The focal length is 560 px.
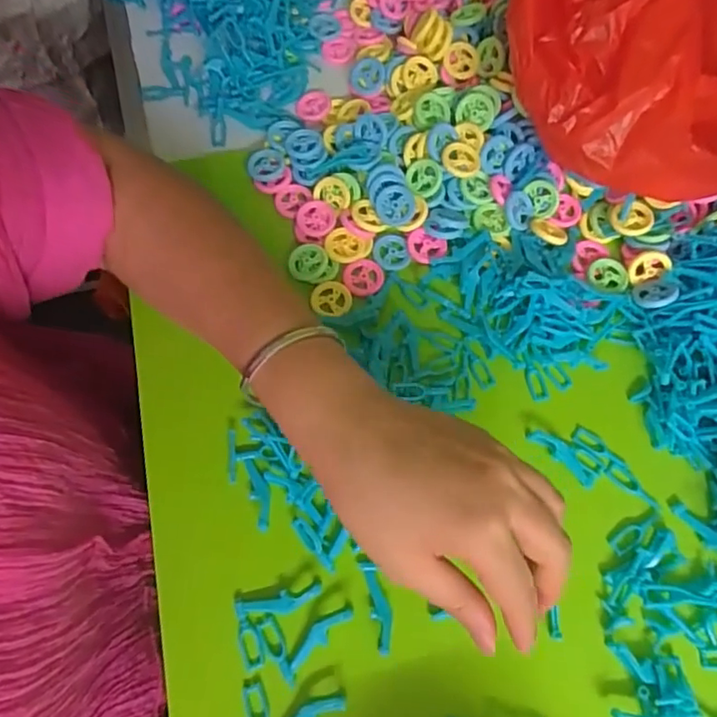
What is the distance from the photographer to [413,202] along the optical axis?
0.412m

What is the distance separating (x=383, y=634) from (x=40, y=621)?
177 millimetres

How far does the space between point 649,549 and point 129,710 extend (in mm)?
336

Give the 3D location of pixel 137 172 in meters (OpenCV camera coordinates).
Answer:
(-0.133, -0.112, 0.336)

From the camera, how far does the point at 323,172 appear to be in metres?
0.427

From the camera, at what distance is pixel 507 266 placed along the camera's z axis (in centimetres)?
41.1

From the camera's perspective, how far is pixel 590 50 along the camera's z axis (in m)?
0.347

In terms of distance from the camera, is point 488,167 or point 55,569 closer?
point 55,569

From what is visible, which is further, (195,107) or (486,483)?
(195,107)

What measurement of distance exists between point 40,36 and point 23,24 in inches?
0.74

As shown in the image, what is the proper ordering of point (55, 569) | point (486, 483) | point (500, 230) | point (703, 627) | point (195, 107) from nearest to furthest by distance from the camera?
1. point (486, 483)
2. point (55, 569)
3. point (703, 627)
4. point (500, 230)
5. point (195, 107)

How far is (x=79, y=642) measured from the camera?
0.285 m

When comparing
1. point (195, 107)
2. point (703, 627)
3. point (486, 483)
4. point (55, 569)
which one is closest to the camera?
point (486, 483)

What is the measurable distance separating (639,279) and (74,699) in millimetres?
435

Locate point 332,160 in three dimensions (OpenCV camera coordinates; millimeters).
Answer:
(-20, -152, 425)

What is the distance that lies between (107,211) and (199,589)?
24.6 centimetres

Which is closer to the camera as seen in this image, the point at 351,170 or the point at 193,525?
the point at 193,525

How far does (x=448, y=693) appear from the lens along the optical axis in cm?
32.0

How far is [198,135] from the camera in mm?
463

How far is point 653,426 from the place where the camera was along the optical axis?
37.4cm

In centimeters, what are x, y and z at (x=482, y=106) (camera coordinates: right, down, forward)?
(9.6, -19.5, 42.6)

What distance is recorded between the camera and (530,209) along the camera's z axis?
0.426 metres

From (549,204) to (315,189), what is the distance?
0.181 meters
